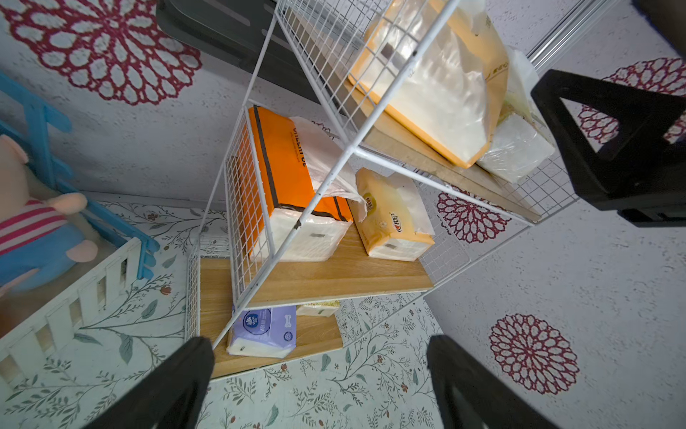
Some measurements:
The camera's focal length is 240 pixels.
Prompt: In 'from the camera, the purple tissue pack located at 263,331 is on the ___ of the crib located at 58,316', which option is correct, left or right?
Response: right

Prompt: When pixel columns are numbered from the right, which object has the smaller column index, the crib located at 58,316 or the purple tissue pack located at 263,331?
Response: the purple tissue pack

